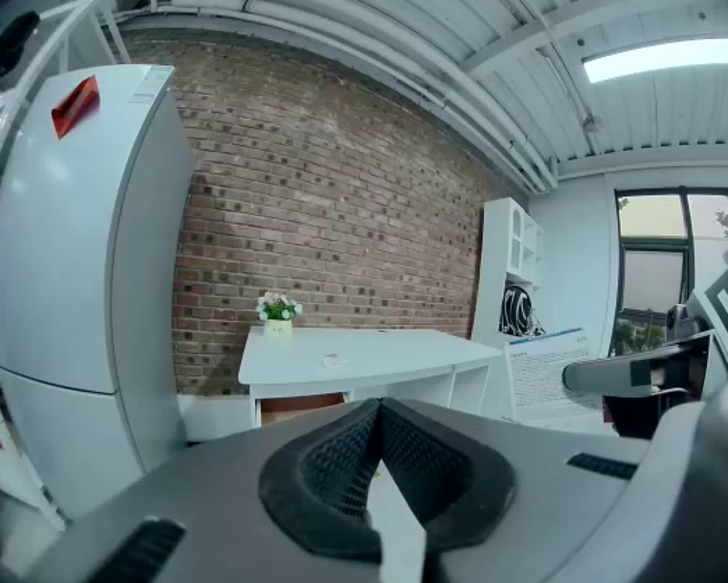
[request] The point at column 473, row 320: less than 4.1 metres from camera?
[reply] Yes
[request] Would you say the point at column 336, row 281 sits under 2 metres away from the camera?
[reply] Yes
[request] Find which of the point at column 306, row 240 and the point at column 453, row 218 lies farther from the camera. Tell me briefly.
[reply] Probably the point at column 453, row 218.
[request] In the actual world, the point at column 554, row 253 is how far from the point at column 260, row 176 (m)? Tell me briefly.
[reply] It's about 3.036 metres.
[request] What's the z-distance of the point at column 260, row 176 from the camera (m)? Tell me briefly.
[reply] 0.938 metres, roughly.
[request] How far is the point at column 207, row 271 from me, looking through this camera (m)? Tell me briefly.
[reply] Approximately 0.872 metres.
